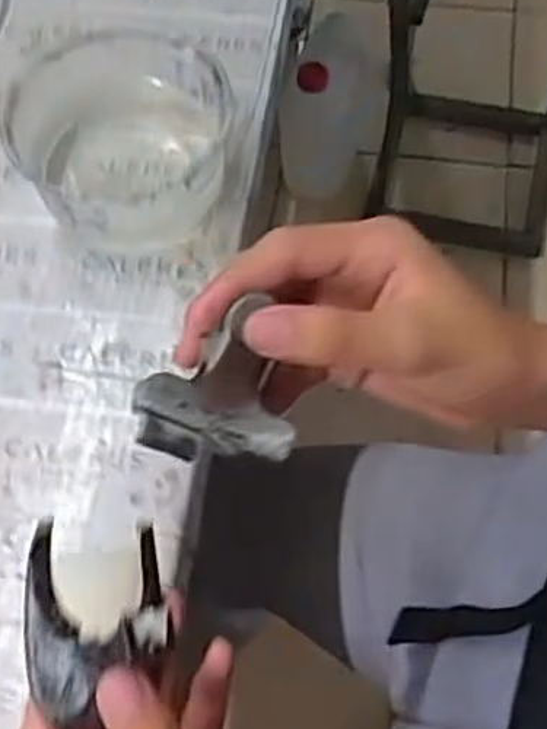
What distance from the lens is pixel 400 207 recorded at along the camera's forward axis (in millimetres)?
1519

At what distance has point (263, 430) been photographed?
32.3 cm

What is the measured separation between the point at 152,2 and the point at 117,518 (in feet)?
1.144

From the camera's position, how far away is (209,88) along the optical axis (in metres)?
0.478

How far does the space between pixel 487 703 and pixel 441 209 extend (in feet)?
3.846

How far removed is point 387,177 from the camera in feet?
4.983

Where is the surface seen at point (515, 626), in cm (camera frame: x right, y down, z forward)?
(12.4, 13.4, 45.5)

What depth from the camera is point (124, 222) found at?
1.524 feet

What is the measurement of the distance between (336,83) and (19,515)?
1236 mm

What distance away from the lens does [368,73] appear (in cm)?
152.9

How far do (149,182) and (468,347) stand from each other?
0.732 feet

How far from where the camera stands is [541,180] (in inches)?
57.48

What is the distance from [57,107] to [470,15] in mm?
1421

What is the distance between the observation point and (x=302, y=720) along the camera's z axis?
1103 mm

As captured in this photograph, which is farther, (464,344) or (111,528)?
(111,528)

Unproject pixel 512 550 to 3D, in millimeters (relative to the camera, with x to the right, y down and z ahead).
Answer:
(142, 111, 528)

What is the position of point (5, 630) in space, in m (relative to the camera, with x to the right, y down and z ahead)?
(-0.120, 0.119, 0.400)

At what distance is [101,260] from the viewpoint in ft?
1.602

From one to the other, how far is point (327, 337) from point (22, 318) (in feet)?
0.713
